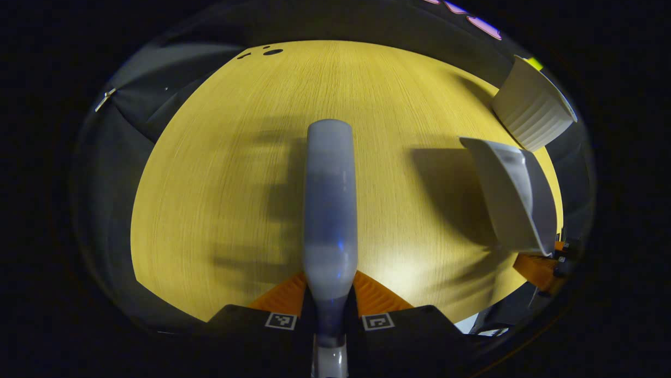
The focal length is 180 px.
Tell me how far into the scene the small grey broom at x=330, y=210 sits, measured from the camera. Answer in a sentence.
The depth of the small grey broom at x=330, y=210 is 9.9 cm.

Estimate how far from the lens the yellow desktop at x=245, y=172 is. Answer in a sentence.
Seen from the camera, the yellow desktop at x=245, y=172 lies at a depth of 16.6 cm.

Roughly how much farther back than the surface at x=408, y=238 is the surface at x=207, y=89? Answer in a sentence.
The camera's distance to the surface at x=207, y=89 is greater than its distance to the surface at x=408, y=238 by 7.4 cm.

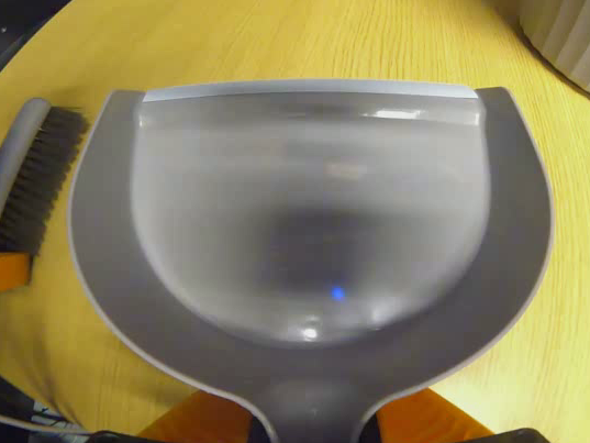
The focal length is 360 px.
Tell me how far into the scene the surface at x=550, y=274 sits, measured from the camera. Tell me briefly.
The depth of the surface at x=550, y=274 is 14.9 cm.

Estimate how far from the lens the surface at x=80, y=307 is. Answer in a sentence.
Seen from the camera, the surface at x=80, y=307 lies at a depth of 18.7 cm.

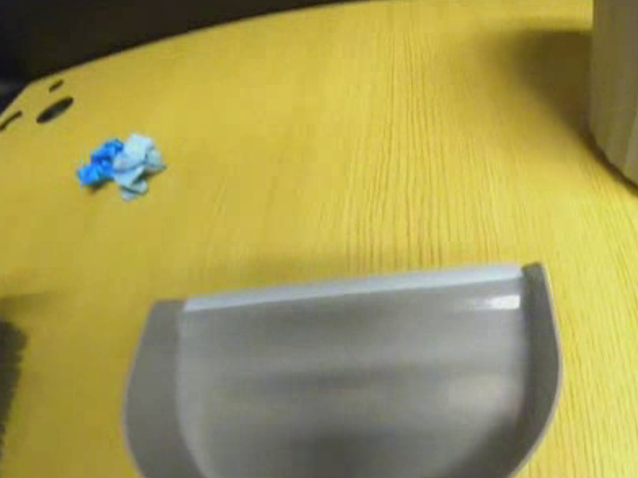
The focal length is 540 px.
Tell me how far into the scene the dustpan at x=341, y=402 sits, measured from the camera. Tell me briefly.
The depth of the dustpan at x=341, y=402 is 21.5 cm.

Estimate how far from the lens the surface at x=400, y=59 is. Answer in a sentence.
Seen from the camera, the surface at x=400, y=59 lies at a depth of 41.4 cm.

